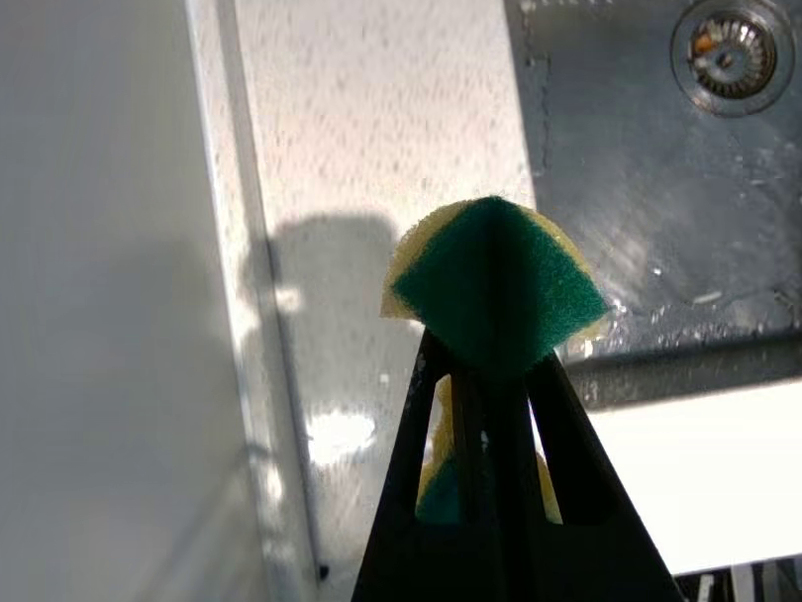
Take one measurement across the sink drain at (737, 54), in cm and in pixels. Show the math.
Actual span ≈ 11.7 cm
Edges: (671, 54), (793, 54)
Span in pixels = 793 − 671 = 122 px
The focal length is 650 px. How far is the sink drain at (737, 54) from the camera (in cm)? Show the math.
Depth = focal length × actual span / span in pixels = 650 × 11.7 / 122 = 62.3 cm
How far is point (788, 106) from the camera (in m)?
0.611
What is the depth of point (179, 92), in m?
0.299
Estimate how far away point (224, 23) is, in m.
0.342
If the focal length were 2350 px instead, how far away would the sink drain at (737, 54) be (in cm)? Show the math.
Depth = focal length × actual span / span in pixels = 2350 × 11.7 / 122 = 225.4 cm
